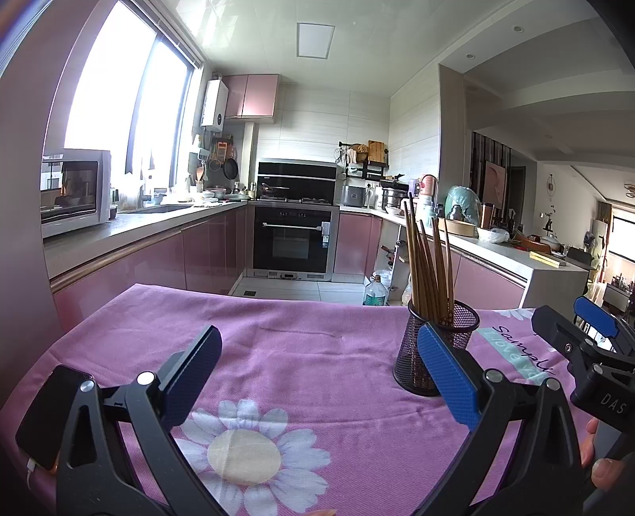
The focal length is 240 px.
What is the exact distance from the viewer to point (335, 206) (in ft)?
7.636

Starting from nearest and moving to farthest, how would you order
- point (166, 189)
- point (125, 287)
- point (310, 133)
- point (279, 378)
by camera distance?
point (279, 378) < point (125, 287) < point (166, 189) < point (310, 133)

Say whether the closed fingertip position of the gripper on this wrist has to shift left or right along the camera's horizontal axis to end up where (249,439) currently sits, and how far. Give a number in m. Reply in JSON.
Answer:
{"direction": "left", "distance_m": 0.064}

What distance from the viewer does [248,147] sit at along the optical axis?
2.541 meters

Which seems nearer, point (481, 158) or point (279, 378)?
point (279, 378)

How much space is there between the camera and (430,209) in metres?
1.486

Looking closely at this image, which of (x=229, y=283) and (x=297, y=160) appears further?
(x=297, y=160)

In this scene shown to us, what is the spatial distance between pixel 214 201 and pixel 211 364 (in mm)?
1777

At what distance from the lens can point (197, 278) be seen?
3.709ft

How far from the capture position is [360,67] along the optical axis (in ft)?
6.234

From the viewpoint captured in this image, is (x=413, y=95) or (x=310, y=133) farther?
(x=310, y=133)

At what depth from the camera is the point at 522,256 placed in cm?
76.2

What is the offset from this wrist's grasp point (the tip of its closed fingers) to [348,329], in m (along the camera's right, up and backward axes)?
(0.047, -0.083, -0.252)

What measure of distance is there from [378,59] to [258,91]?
1327 mm

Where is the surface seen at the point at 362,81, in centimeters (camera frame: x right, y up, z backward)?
(48.9, 196.8, -220.4)

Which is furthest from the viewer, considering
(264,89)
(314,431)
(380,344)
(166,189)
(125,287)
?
(264,89)

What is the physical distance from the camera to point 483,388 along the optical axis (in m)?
0.062

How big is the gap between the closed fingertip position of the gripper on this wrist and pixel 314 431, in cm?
14.5

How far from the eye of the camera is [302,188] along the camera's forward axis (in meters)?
2.641

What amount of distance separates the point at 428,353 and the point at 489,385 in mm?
43

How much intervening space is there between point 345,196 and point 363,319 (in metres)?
2.157

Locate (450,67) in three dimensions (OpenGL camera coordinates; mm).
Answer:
(1134, 1640, -1408)

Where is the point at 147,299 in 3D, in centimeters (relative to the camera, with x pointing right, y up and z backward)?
(-31.8, -8.0, -36.7)

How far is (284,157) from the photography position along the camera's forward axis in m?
2.671

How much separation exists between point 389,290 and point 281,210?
1237 mm

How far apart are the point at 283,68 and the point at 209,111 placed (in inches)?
35.69

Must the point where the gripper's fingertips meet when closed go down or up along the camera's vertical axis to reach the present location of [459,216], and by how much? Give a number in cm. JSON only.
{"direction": "up", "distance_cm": 27.2}
